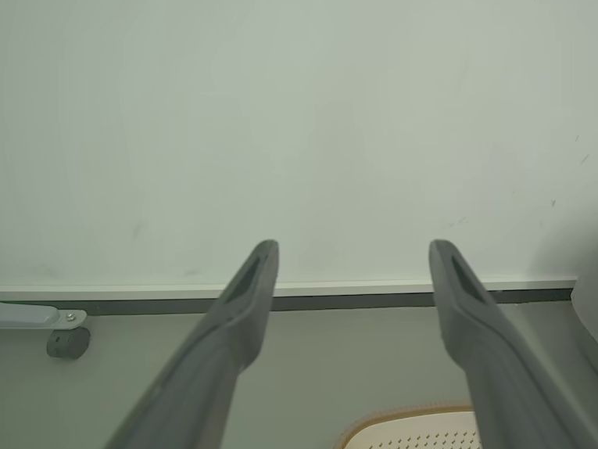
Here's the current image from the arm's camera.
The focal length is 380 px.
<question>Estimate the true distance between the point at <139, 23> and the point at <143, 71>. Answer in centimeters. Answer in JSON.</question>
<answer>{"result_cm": 5.9}</answer>
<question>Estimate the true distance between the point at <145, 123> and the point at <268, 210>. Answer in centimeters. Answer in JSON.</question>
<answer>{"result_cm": 22.3}</answer>
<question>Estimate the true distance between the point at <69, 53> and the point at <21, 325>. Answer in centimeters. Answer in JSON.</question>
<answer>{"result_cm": 44.1}</answer>
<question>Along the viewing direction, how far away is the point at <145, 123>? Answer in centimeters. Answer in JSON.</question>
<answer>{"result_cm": 58.7}</answer>
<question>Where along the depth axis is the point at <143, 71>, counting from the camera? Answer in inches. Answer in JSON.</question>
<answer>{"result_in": 21.7}</answer>
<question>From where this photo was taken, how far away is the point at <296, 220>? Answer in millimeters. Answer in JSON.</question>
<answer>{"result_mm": 667}</answer>
